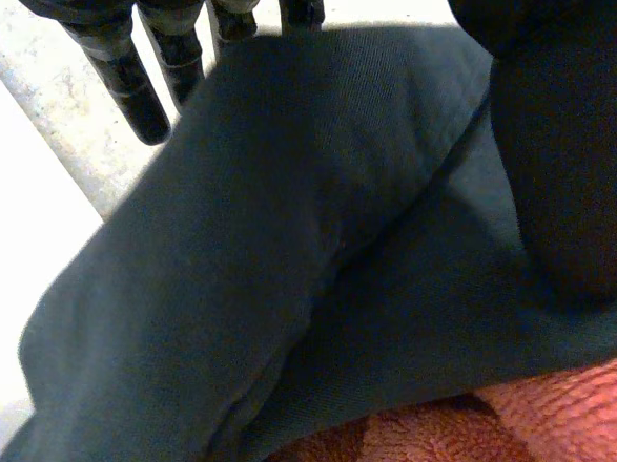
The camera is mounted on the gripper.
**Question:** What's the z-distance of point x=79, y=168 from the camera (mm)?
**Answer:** It's about 445 millimeters away.

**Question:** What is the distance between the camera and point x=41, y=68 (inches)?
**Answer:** That's 16.9 inches.

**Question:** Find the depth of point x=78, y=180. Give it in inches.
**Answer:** Roughly 17.6 inches.

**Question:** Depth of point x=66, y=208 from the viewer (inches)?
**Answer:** 15.0 inches from the camera.

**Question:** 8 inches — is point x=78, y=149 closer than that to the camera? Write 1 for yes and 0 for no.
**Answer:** 0

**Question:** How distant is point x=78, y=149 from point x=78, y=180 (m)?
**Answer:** Around 0.032 meters.

